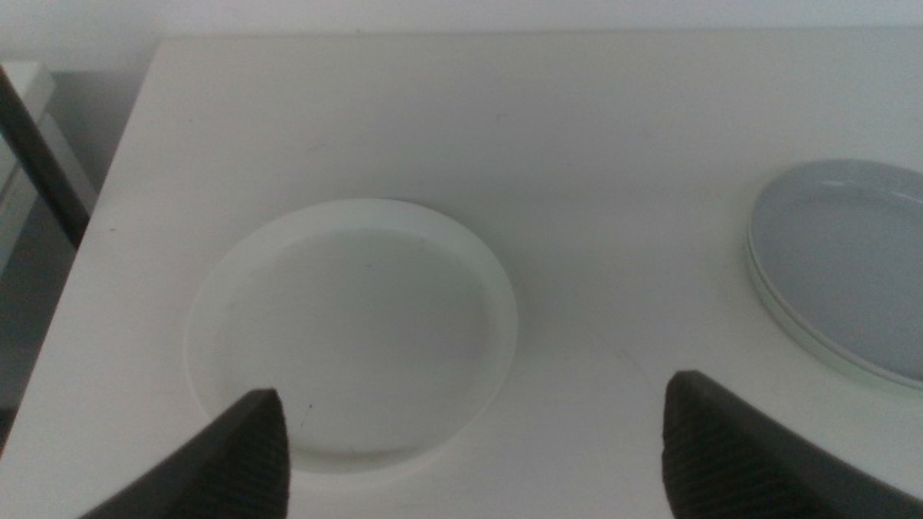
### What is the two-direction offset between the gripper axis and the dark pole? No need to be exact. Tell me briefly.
Translate 0.25 meters to the left and 0.01 meters up.

